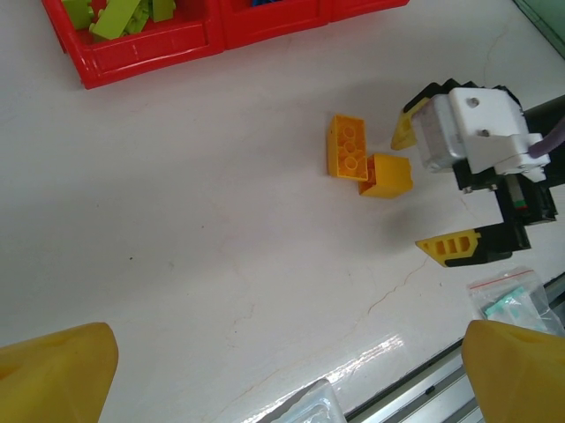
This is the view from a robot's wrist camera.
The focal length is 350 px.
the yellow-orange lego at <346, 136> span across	3.6 cm
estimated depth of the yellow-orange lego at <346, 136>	33.4 cm
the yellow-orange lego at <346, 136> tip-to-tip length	6.1 cm
